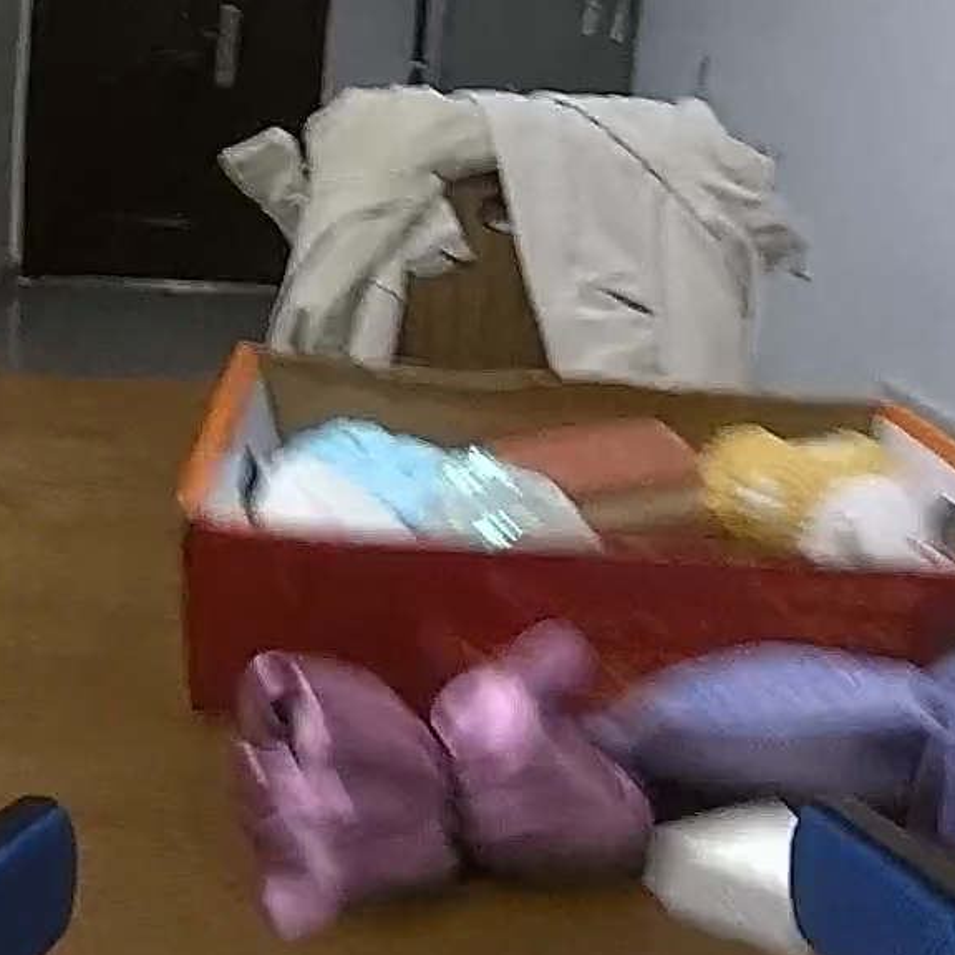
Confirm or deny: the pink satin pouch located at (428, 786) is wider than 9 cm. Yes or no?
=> no
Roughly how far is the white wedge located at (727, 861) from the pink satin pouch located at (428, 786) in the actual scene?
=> about 8.3 cm
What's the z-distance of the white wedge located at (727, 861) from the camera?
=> about 31.5 cm
